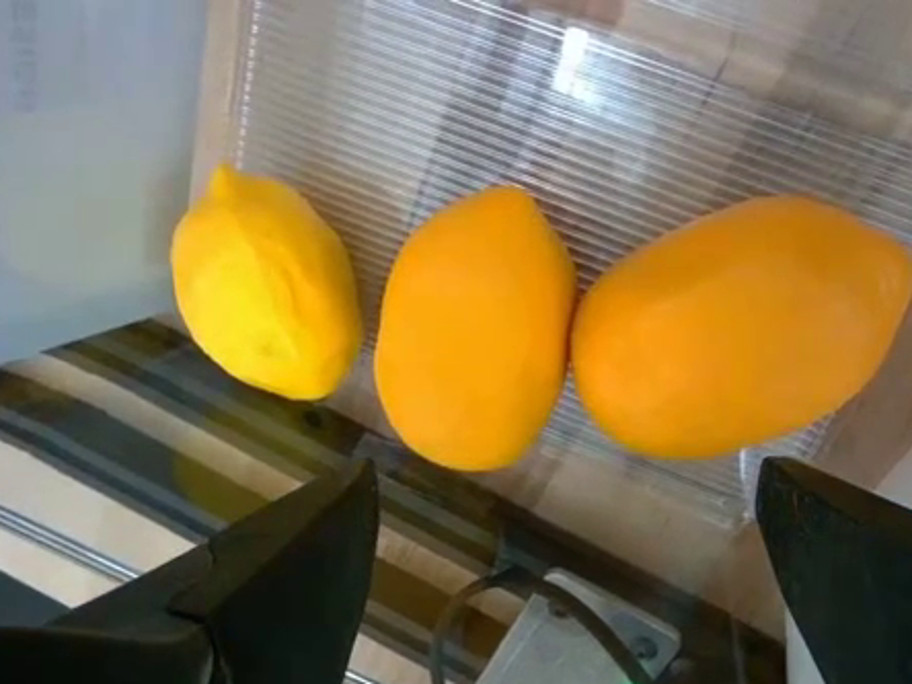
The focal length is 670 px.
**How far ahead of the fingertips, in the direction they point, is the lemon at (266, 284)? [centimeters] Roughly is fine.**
approximately 8 centimeters

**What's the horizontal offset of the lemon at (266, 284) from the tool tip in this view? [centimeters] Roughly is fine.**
left 8 centimeters

